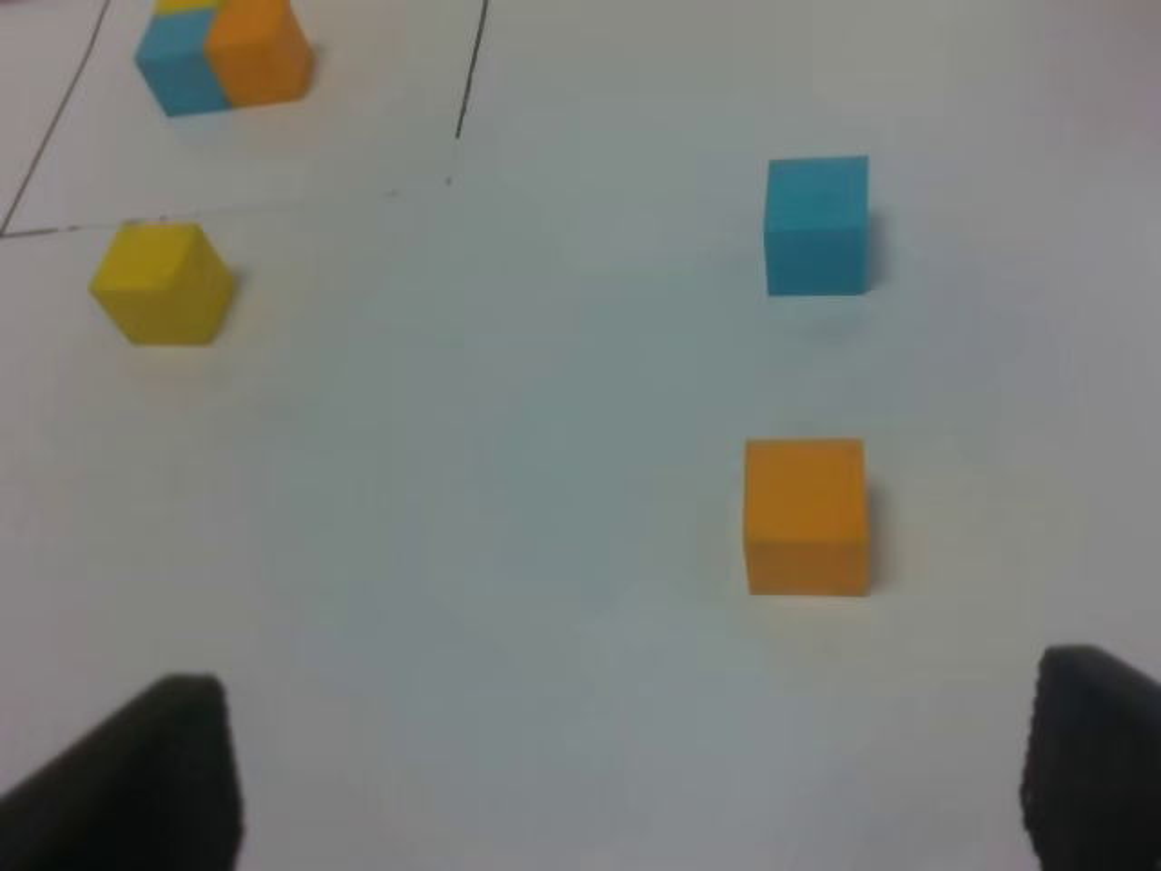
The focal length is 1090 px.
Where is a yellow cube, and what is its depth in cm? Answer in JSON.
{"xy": [165, 280], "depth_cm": 48.7}
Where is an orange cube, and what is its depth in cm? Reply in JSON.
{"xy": [808, 518], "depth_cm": 35.9}
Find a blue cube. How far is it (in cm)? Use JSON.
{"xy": [817, 222], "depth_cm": 43.4}
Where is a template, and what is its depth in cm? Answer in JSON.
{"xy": [220, 55], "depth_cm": 59.5}
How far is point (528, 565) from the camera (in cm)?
40.9
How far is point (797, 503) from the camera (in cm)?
36.3
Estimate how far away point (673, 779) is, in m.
0.352
